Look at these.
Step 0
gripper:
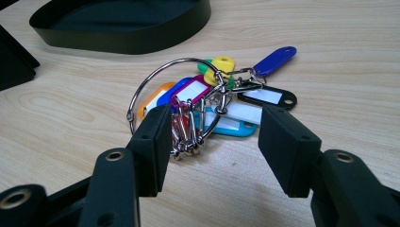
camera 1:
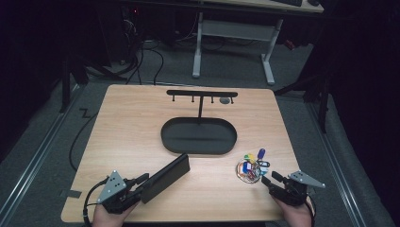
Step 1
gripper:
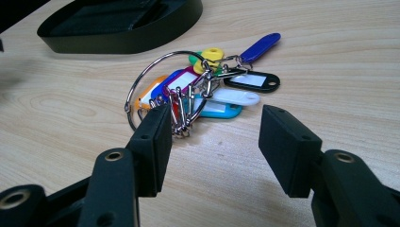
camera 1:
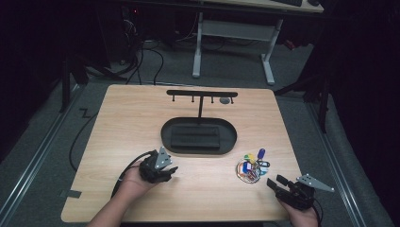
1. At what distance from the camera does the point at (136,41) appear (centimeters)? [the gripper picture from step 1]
24.3 cm
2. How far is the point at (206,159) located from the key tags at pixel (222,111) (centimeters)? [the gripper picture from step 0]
3.5 cm
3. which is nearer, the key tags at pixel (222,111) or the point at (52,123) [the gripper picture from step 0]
the key tags at pixel (222,111)
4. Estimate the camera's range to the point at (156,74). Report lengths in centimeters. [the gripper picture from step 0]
19.4 cm
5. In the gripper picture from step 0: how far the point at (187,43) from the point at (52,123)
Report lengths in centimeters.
16.1 cm
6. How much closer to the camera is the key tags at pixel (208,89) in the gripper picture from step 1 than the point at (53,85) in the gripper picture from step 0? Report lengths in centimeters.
8.0 cm
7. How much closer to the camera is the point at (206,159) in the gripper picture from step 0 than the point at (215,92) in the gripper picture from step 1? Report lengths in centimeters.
2.5 cm
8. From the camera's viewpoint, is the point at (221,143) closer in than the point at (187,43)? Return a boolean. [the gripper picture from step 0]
true
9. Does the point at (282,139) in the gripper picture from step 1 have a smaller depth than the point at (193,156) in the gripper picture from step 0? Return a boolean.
true
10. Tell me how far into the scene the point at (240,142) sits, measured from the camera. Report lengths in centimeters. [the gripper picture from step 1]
14.1 cm
